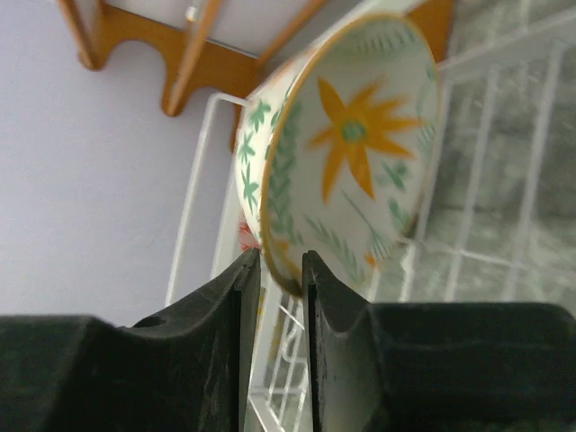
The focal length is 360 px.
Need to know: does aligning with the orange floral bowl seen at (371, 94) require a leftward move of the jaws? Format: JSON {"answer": false}
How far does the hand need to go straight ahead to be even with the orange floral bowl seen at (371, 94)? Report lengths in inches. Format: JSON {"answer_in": 3.0}
